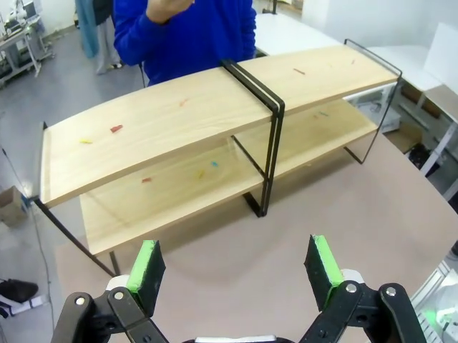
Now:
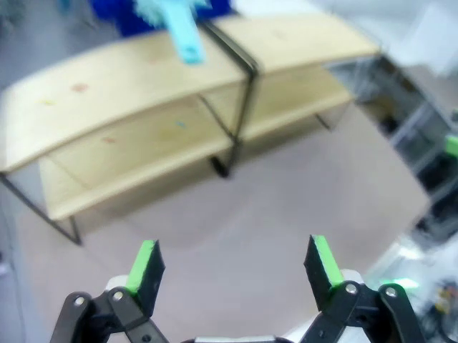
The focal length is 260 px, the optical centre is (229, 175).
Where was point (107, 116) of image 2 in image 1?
[143, 154]
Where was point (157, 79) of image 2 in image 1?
[188, 120]
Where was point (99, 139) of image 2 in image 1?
[136, 178]
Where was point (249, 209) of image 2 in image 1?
[284, 245]
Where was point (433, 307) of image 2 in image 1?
out of view
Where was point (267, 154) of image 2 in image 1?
[299, 191]
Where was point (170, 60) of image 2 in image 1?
[200, 102]
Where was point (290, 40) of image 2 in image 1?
[311, 76]
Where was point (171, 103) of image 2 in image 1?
[203, 142]
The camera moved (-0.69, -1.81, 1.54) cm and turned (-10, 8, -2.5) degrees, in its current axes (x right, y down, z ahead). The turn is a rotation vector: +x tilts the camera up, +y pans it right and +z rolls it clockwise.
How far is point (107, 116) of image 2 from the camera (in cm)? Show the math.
In image 1: (143, 154)
Lens distortion: too large to triangulate
Depth by eye ≈ 31.7 cm
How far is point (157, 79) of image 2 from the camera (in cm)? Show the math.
In image 1: (188, 120)
Lens distortion: too large to triangulate
Depth by eye ≈ 36.1 cm
